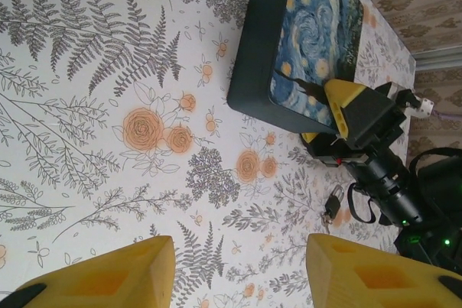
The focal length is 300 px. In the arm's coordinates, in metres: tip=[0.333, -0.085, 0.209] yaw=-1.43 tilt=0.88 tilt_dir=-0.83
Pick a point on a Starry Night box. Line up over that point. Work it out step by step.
Starry Night box: at (303, 29)
Going straight down, the gripper lands at: (66, 184)
Gap right in the picture ~ 0.205 m
Gap up in the picture ~ 0.147 m
Picture right, in the arm's axes = (cos(yaw), sin(yaw)) = (cos(-1.43), sin(-1.43)) = (0.140, -0.990)
Picture up, in the arm's axes = (-sin(yaw), cos(yaw)) = (0.990, 0.140)
Move = gap right * picture right + gap up * picture up = 0.205 * (0.140, -0.990) + 0.147 * (0.990, 0.140) = (0.174, -0.182) m
Target = tip + move = (0.333, -0.085) + (0.174, -0.182) = (0.507, -0.267) m
Length of the move = sqrt(0.174**2 + (-0.182)**2) = 0.252 m
Lined up before moving (within 0.02 m)? 0.252 >= 0.02, so no
